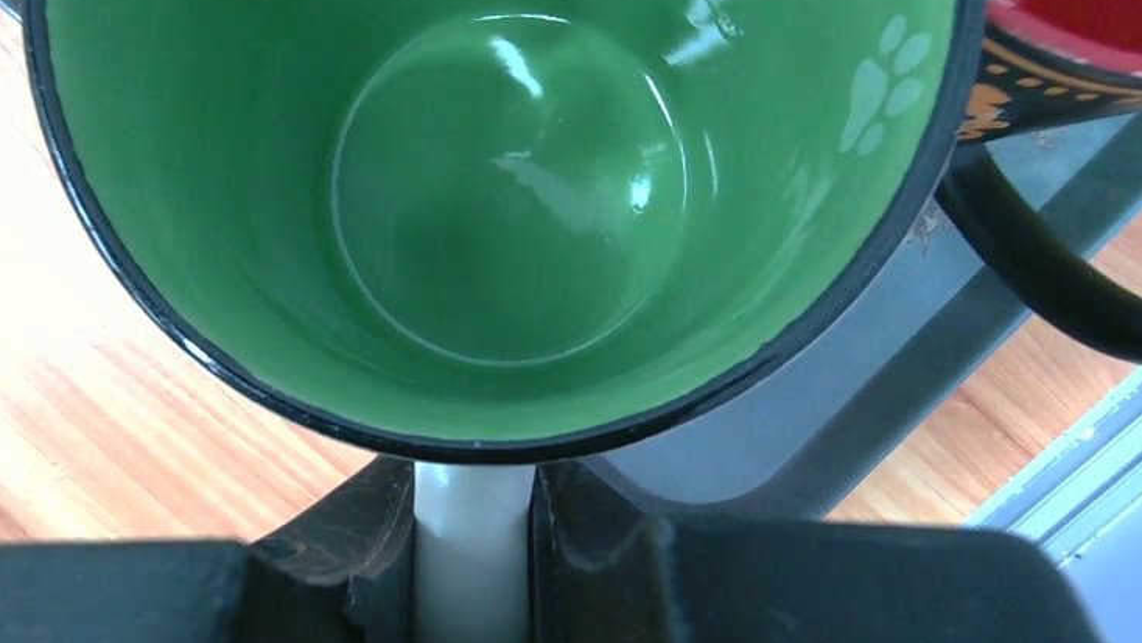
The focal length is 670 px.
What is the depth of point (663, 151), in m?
0.149
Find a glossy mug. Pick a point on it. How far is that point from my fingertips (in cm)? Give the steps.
Where the fingertips would meet: at (450, 427), depth ≈ 14.9 cm
Glossy mug: at (490, 209), depth ≈ 15.4 cm
Forward = object depth - fingertip depth = 15.4 - 14.9 = 0.5 cm
Right of the fingertips ≈ 0.9 cm
Down from the fingertips ≈ -5.0 cm
Straight-line distance = √(forward² + right² + down²) = √(0.5² + 0.9² + (-5.0)²) = 5.1 cm
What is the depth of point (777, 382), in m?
0.206
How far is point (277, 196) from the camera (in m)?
0.130
